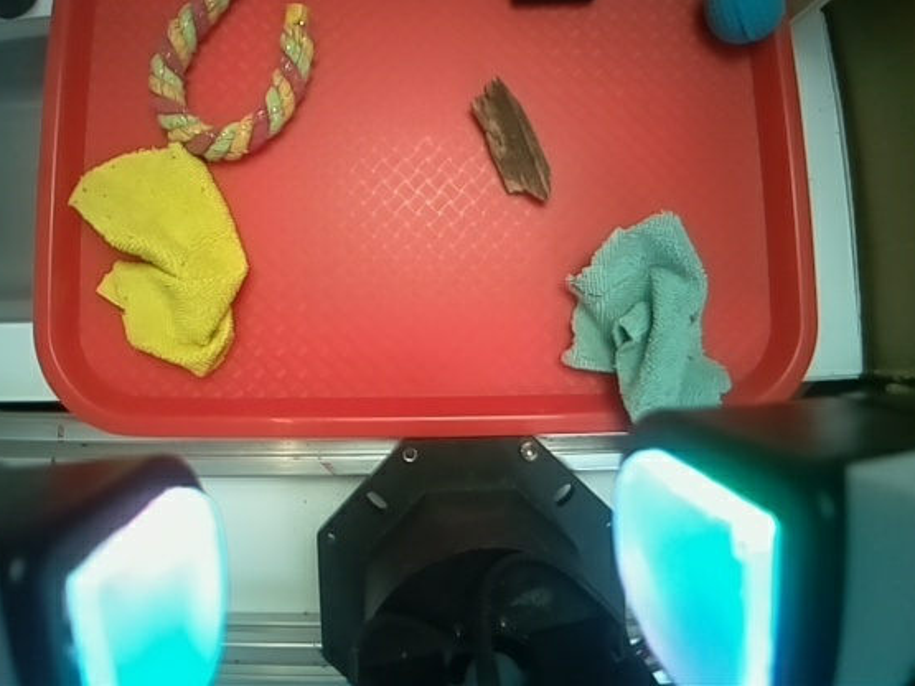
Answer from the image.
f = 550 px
> How distant is the yellow cloth located at (173, 248) from the light teal cloth located at (642, 309), in millimeters? A rough figure will do. Write numbers in words.
two hundred thirty-nine millimetres
> how long is the yellow cloth located at (173, 248)
Measure in millimeters. A rough figure will do. Write numbers in words.
one hundred twenty-one millimetres
> Checking: how far is the tray located at (404, 274) from the blue ball located at (744, 5), in millimeters? A rough figure will do. Write numbers in words.
two hundred thirty millimetres
